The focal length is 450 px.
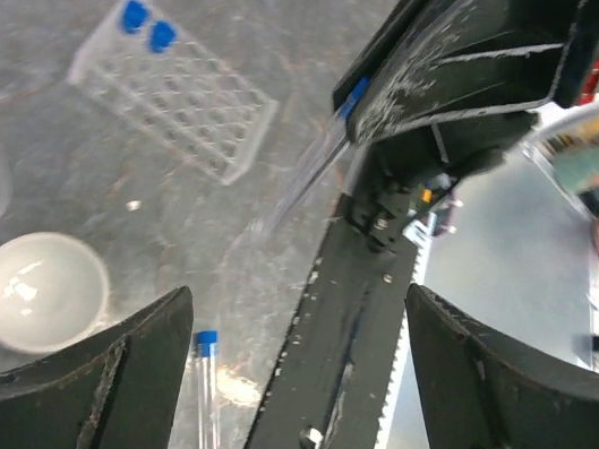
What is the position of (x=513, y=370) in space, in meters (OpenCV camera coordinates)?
(0.038, 0.026, 0.077)

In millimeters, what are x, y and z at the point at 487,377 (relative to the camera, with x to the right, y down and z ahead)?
(36, 29, 83)

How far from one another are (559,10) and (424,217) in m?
0.365

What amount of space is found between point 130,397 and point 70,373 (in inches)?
0.79

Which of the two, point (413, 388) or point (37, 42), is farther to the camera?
point (413, 388)

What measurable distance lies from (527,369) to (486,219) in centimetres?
54.7

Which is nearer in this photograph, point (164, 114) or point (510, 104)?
point (510, 104)

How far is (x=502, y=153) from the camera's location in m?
0.374

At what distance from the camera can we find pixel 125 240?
29.6 cm

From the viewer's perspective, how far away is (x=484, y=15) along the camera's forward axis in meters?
0.151

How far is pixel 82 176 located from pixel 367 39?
0.387 metres

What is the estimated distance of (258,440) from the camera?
1.009 feet

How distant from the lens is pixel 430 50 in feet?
0.503

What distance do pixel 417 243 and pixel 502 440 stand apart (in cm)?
41.4

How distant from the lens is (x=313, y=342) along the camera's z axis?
360 mm

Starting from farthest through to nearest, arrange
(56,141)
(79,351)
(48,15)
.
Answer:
1. (48,15)
2. (56,141)
3. (79,351)

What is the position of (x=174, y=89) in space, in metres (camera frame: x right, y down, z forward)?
(-0.098, -0.106, 0.354)

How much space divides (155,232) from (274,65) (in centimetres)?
21.3

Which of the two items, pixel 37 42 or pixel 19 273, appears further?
pixel 37 42

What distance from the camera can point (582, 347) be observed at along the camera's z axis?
2.118 feet

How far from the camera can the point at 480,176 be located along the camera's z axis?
608 millimetres

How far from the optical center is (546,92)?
0.167 m

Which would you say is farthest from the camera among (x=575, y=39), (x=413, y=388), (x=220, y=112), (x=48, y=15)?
(x=413, y=388)
